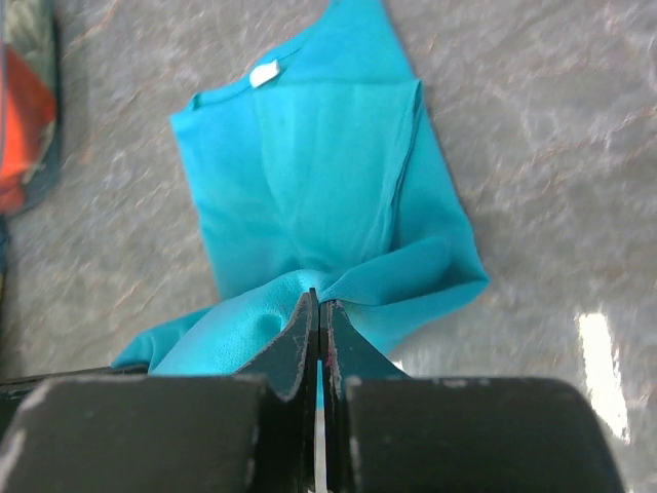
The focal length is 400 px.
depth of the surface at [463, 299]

25.6 centimeters

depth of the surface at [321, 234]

30.9 centimeters

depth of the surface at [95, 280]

42.9 centimeters

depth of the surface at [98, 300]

42.5 centimeters

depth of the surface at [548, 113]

25.4 centimeters

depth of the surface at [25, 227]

49.5 centimeters

